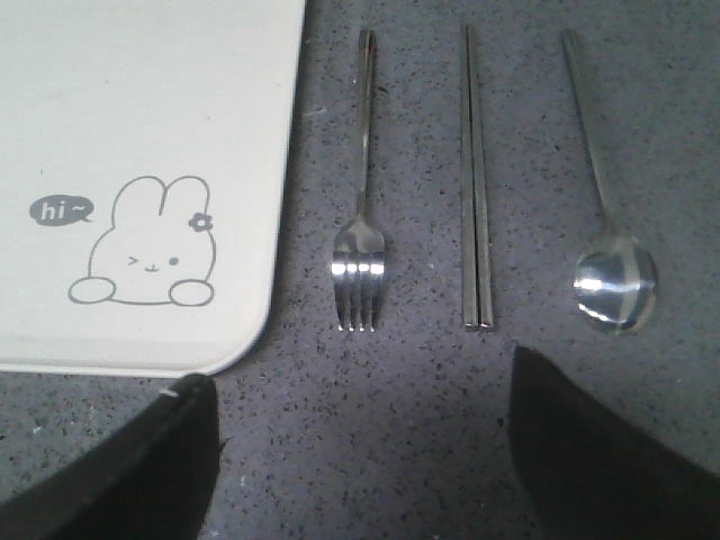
[request] Right or left: which way to slide the gripper toward the spoon?
[reply] right
[request] How far should you strafe to line up with the fork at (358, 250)?
[reply] 3mm left
[request] I need the approach-axis distance from the fingertips to the spoon.
[reply] ~144mm
[request] Determine the axial distance between the fingertips and the fork.
[reply] ~153mm
